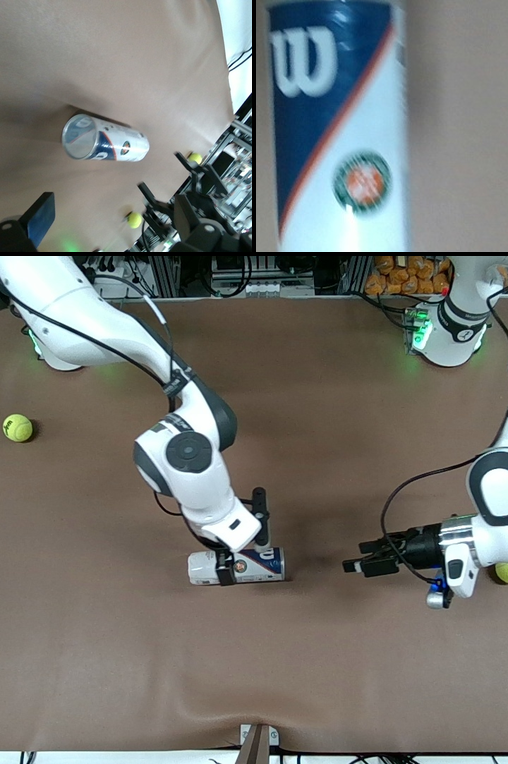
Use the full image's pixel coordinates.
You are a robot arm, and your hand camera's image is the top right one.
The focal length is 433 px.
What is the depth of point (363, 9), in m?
0.188
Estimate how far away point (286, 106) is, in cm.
18.9
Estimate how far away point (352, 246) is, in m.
0.185
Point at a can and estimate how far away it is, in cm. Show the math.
Pixel: (343, 186)
Opposite edges: (276, 180), (407, 176)
Apparent size = sqrt((407 - 276)^2 + (180 - 176)^2) = 131 px
Physical size: about 5.9 cm
Depth = focal length * physical size / apparent size = 433 * 5.9 / 131 = 19.5 cm
